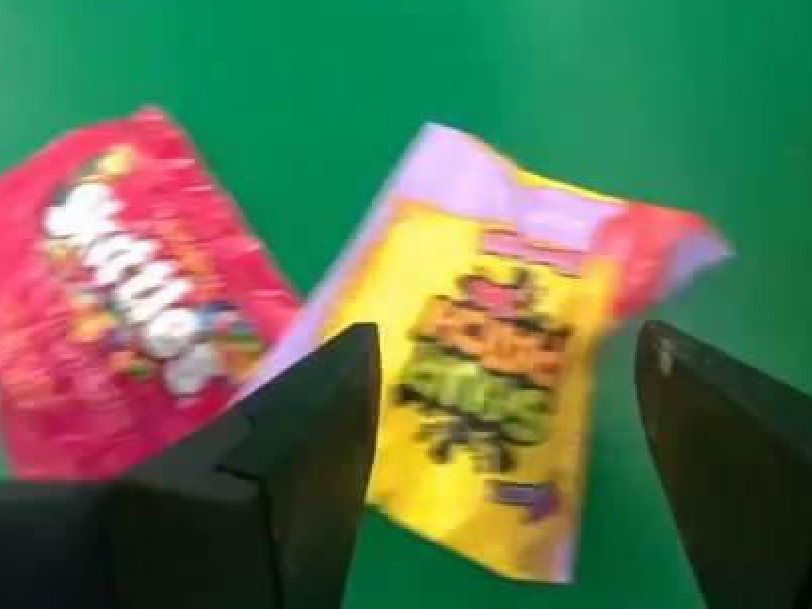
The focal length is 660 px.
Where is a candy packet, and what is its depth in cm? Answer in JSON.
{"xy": [499, 264], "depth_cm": 14.0}
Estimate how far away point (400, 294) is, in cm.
13.8
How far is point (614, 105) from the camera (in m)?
0.16
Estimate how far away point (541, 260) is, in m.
0.14
